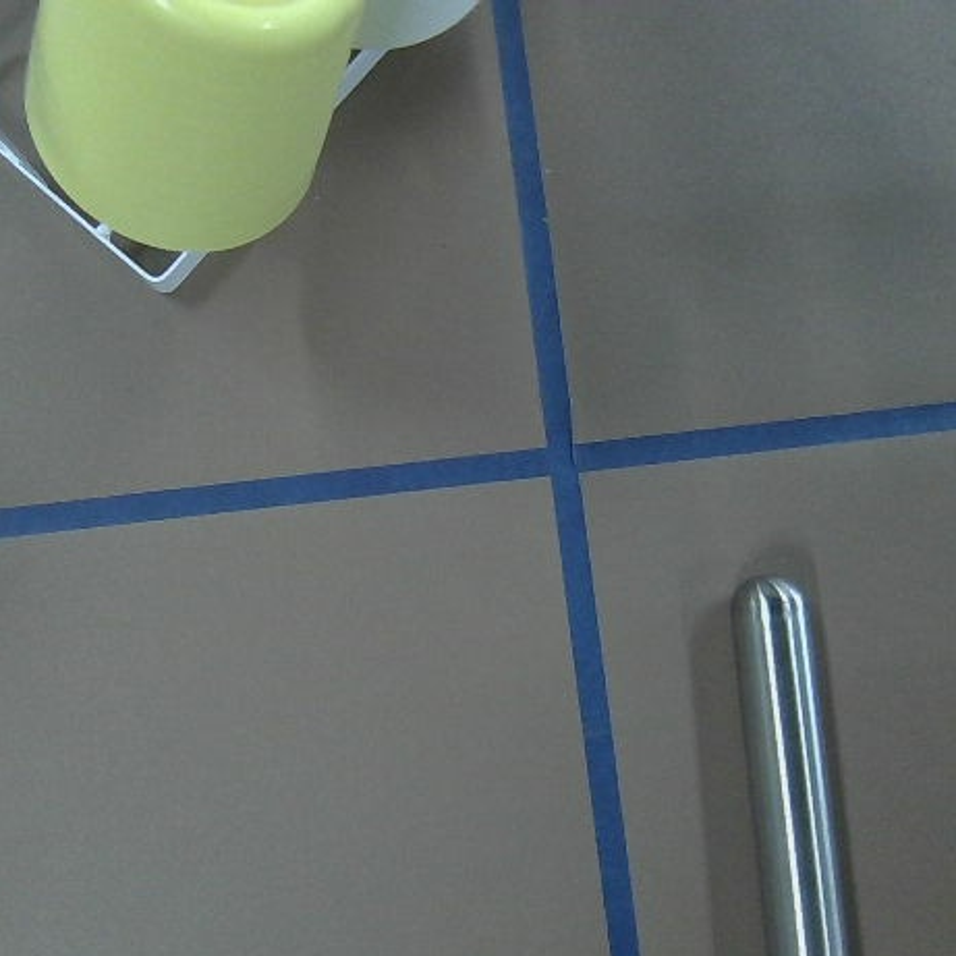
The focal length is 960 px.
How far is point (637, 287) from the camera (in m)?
0.34
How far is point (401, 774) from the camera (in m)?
0.32
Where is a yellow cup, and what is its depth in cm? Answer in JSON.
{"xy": [177, 113], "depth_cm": 20.0}
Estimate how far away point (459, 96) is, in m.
0.34
